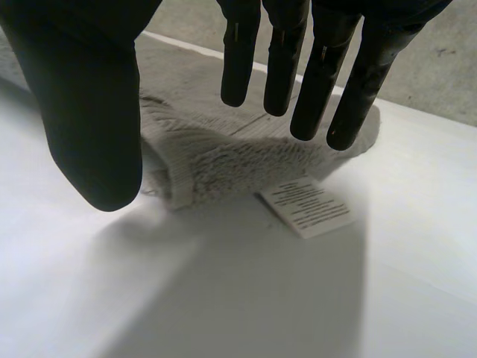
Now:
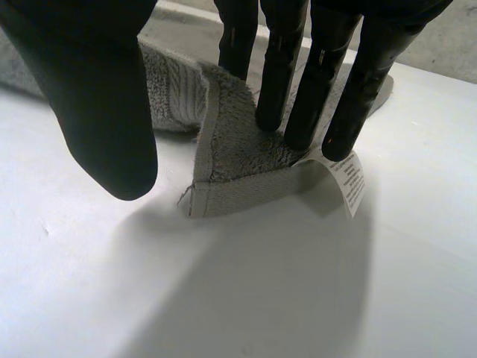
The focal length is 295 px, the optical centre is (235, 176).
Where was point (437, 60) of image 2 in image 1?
[412, 96]
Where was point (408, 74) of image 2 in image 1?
[389, 107]
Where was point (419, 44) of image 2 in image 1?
[396, 81]
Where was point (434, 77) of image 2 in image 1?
[412, 111]
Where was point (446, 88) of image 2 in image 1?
[426, 122]
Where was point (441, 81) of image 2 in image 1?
[420, 116]
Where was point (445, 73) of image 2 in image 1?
[422, 108]
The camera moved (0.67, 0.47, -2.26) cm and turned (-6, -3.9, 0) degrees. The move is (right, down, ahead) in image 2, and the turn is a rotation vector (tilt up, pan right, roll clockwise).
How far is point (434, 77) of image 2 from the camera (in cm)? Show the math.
In image 1: (412, 111)
Lens distortion: small
Corrected for the turn = (412, 111) rotated by (6, 3.9, 0) degrees = (447, 74)
Parallax in x = 447 - 434 = 13 px
Pixels from centre = 447 - 235 = 212 px
Depth = (focal length × move right - pixels from centre × move ahead) / parallax = (295 × 0.67 - 212 × (-2.26)) / 13 = (197.65 - (-479.12)) / 13 = 676.77 / 13 = 52.1 cm
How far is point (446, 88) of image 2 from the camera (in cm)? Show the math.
In image 1: (426, 122)
Lens distortion: small
Corrected for the turn = (426, 122) rotated by (6, 3.9, 0) degrees = (461, 86)
Parallax in x = 461 - 446 = 15 px
Pixels from centre = 461 - 235 = 226 px
Depth = (focal length × move right - pixels from centre × move ahead) / parallax = (295 × 0.67 - 226 × (-2.26)) / 15 = (197.65 - (-510.76)) / 15 = 708.41 / 15 = 47.2 cm
